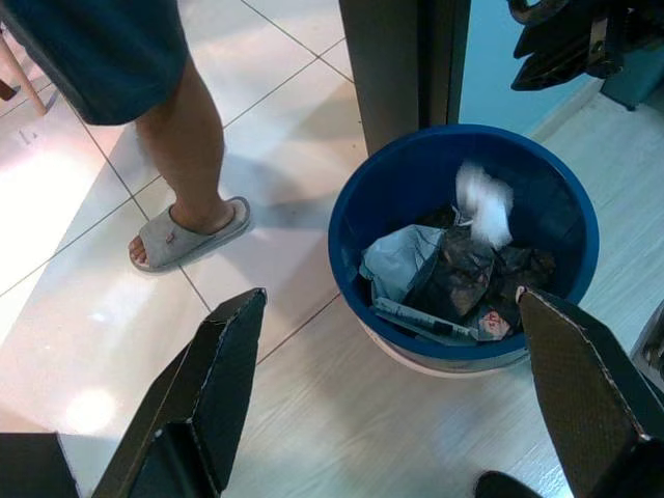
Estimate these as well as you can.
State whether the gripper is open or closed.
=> The gripper is open.
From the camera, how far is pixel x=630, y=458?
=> around 6.6 centimeters
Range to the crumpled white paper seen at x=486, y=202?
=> around 57.5 centimeters
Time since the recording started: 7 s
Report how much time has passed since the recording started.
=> 7 seconds have passed since the recording started.
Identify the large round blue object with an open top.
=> It is a trash bin with rubbish inside.
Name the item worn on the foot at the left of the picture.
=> It is a grey open-toed slipper.
